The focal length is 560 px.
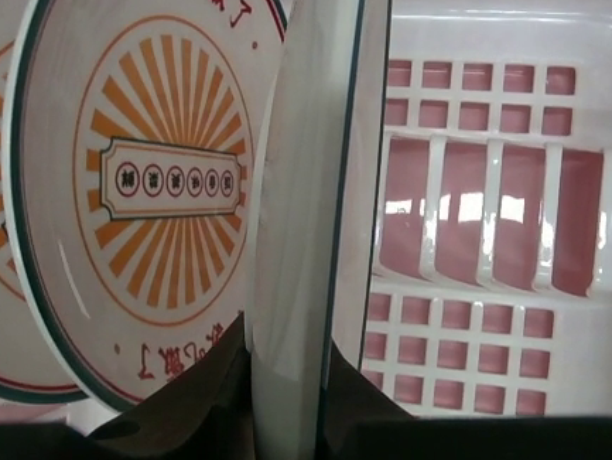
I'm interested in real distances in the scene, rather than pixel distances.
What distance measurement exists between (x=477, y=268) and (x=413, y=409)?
77 mm

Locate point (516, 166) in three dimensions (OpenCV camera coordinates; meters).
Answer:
(0.102, -0.031, 0.273)

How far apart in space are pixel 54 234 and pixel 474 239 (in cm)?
19.7

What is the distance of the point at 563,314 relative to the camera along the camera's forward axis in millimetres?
268

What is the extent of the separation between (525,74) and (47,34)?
0.223 m

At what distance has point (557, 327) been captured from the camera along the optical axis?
268 mm

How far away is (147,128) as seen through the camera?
18.7cm

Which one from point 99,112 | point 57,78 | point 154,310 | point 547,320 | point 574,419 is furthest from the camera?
point 547,320

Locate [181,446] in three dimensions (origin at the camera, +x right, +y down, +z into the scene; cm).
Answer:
(-1.3, 2.3, 5.9)

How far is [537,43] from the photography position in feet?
0.903

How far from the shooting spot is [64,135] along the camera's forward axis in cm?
15.2

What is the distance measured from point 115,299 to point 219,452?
0.109 metres

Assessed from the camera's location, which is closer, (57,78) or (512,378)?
(57,78)

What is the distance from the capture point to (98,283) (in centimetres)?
16.7

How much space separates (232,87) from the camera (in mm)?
234

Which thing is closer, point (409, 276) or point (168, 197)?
point (168, 197)

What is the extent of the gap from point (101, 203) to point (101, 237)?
10 mm

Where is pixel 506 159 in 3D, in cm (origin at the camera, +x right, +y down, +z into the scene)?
(9.8, -3.4, 27.5)

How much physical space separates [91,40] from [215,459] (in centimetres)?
12.8

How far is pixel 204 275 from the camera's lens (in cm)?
22.4

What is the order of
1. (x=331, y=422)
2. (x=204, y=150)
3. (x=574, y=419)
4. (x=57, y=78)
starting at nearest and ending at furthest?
(x=574, y=419) < (x=331, y=422) < (x=57, y=78) < (x=204, y=150)

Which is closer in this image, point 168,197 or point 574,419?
point 574,419

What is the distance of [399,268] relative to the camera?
0.280m
